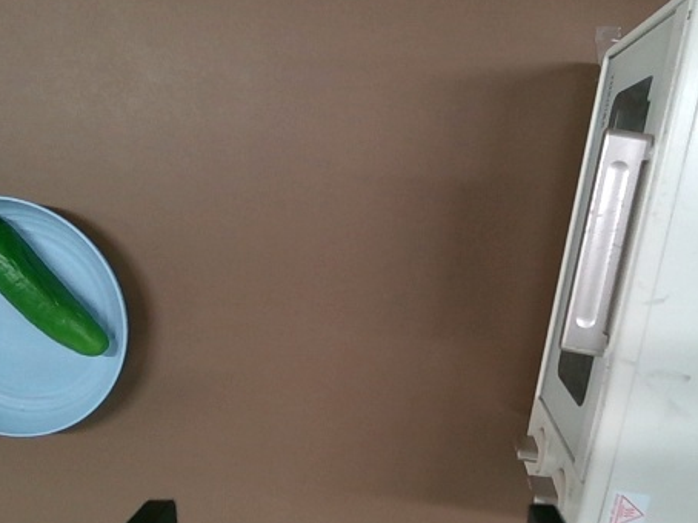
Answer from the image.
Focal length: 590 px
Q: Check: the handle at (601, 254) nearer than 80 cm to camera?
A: Yes
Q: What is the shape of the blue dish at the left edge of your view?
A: Round
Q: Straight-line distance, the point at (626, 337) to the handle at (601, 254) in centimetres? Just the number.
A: 5.1
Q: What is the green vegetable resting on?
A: A light blue plate
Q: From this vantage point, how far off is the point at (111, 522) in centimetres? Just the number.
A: 61.5
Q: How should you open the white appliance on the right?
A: Grip its handle and pull gently
